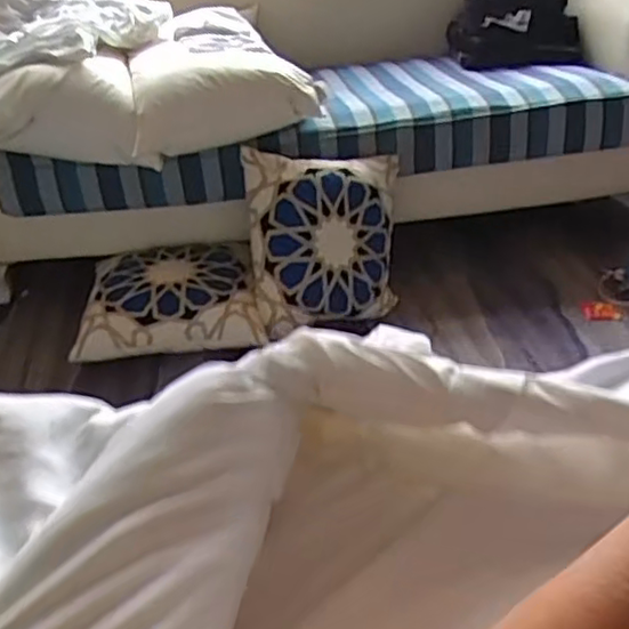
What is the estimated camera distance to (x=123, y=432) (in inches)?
16.03

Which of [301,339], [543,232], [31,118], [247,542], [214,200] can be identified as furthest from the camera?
[543,232]

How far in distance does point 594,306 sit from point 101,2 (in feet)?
4.621

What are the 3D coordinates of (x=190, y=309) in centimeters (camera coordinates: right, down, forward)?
(-25.9, -1.0, 149.9)

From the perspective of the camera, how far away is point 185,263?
1622 mm

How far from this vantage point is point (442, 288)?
1764mm

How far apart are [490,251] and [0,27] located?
4.520 feet

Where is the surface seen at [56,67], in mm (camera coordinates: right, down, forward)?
(-557, -532, 1528)

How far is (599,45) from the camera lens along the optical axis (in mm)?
1986

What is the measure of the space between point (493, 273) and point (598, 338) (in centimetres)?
35.5

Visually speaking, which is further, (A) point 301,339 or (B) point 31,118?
(B) point 31,118

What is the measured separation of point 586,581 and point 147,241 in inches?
63.00

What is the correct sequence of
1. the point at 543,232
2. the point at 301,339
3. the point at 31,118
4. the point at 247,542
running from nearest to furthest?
the point at 247,542, the point at 301,339, the point at 31,118, the point at 543,232

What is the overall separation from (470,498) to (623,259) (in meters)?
1.619

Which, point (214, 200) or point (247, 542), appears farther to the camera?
point (214, 200)

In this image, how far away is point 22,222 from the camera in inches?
64.38

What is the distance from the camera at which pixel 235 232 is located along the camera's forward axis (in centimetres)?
172.1

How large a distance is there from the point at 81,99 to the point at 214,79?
284 millimetres

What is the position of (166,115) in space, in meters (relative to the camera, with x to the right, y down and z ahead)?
(-0.327, -0.438, 1.576)

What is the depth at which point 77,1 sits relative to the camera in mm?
1822

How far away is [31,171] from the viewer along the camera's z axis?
1.583 m

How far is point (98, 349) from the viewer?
149.9 cm

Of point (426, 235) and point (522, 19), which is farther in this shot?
point (522, 19)
